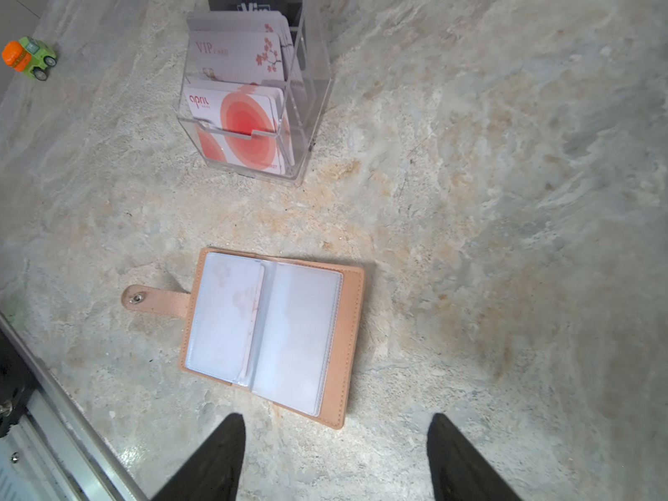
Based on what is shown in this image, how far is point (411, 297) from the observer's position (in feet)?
0.662

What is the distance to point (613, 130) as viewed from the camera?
183 millimetres

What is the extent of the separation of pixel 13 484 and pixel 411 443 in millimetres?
418

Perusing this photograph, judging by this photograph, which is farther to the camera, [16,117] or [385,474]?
[16,117]

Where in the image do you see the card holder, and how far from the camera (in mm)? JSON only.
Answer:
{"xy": [273, 334], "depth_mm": 216}

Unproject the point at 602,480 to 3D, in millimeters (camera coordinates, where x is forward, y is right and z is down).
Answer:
(152, 151, 120)

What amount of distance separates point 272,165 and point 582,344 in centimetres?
24.5

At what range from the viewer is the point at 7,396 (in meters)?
0.299

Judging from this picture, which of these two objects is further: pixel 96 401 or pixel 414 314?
pixel 96 401

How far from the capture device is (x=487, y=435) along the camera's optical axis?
171mm

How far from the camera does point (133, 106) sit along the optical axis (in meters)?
0.343

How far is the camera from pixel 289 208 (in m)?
0.247

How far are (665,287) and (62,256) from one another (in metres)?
0.543

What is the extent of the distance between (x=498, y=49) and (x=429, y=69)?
48 mm

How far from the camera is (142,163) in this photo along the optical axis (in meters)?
0.320

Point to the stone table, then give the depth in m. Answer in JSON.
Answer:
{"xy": [550, 217], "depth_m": 0.184}

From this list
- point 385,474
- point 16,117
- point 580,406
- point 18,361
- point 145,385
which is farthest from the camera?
point 16,117

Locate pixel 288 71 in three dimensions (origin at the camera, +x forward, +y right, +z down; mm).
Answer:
(211, -33, -120)

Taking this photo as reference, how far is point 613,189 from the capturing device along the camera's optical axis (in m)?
0.177
